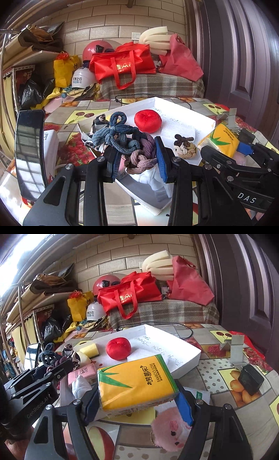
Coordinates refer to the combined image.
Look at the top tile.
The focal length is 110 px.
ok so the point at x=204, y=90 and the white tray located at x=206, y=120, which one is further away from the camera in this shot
The point at x=204, y=90.
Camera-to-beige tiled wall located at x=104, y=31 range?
71.1 centimeters.
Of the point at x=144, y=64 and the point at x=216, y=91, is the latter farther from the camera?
Yep.
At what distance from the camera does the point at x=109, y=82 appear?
61.5 centimeters.
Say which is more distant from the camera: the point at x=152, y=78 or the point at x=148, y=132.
The point at x=152, y=78.
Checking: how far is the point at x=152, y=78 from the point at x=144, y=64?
9.8 centimeters.
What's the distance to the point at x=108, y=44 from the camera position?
65.0 centimeters.
